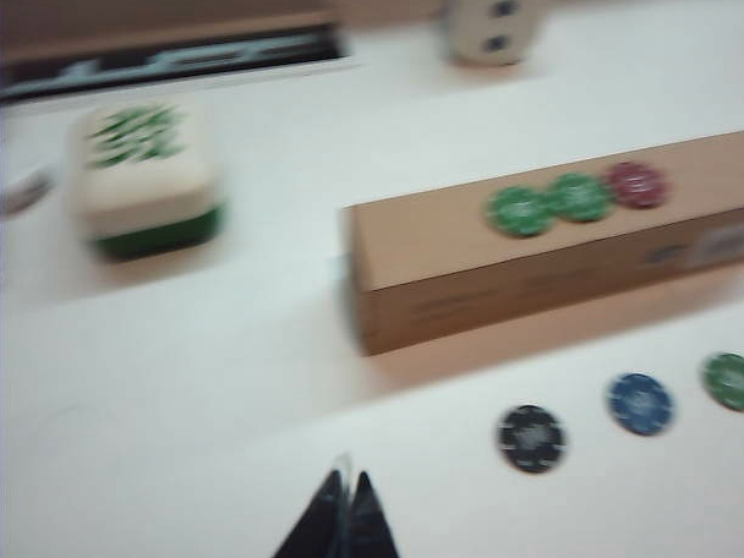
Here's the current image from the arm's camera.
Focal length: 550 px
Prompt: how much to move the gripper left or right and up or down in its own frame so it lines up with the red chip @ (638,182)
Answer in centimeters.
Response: Aligning the claw with the red chip @ (638,182) in the gripper frame takes 15.3 centimeters right and 3.9 centimeters down.

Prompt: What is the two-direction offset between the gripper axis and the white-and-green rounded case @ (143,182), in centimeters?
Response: To center the white-and-green rounded case @ (143,182) on the tool axis, the gripper moves 15.1 centimeters left and 3.9 centimeters down.

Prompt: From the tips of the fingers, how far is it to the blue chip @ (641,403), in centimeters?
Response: It's 28.5 centimeters.

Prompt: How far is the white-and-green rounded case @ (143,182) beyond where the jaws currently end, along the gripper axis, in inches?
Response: The white-and-green rounded case @ (143,182) is 10.3 inches ahead.

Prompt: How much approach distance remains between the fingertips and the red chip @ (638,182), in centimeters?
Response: 26.5 centimeters along the approach axis.

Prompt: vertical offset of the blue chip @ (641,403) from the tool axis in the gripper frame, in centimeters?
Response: The up/down move of the end effector in its own frame that lines it up with the blue chip @ (641,403) is 15.0 centimeters down.

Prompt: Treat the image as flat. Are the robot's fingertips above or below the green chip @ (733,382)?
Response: The robot's fingertips appear below the green chip @ (733,382) in the image.

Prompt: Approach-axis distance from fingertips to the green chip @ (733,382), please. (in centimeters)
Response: About 20.4 centimeters, forward only.

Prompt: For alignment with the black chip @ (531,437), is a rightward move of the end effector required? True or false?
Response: True

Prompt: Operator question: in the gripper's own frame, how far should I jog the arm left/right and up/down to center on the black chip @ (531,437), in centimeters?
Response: The alignment correction needed for the black chip @ (531,437) in the gripper frame is 8.2 centimeters right and 15.7 centimeters down.

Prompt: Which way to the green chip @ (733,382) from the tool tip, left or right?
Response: Right, judging by the image.

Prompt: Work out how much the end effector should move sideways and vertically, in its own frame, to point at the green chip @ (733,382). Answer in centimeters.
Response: The in-plane displacement from the gripper axis to the green chip @ (733,382) amounts to 21.1 centimeters right and 14.6 centimeters down.

